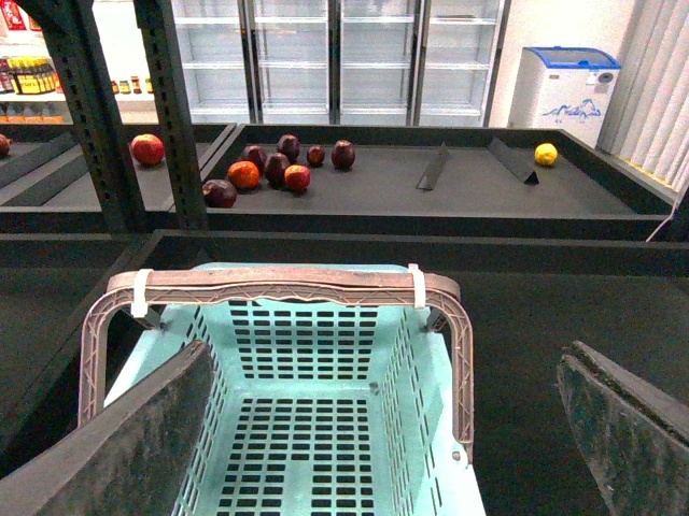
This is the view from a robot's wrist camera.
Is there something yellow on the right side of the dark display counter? Yes, there is.
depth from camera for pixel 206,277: About 12.2 in.
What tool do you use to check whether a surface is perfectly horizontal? A spirit level
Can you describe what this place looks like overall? It looks like a small shop, with a pale green basket in the foreground and a dark display counter behind it holding a few round fruits. At the back are tall, mostly empty white shelves behind dark-framed doors, with bottles on a shelf to the left and a white and blue box-like unit to the right.
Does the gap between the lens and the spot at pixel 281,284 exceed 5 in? Yes.
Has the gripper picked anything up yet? No, its jaws are wide open and it doesn't appear to be holding anything.
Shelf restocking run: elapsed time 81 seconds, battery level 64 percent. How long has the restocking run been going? The run has been going for 81 seconds.
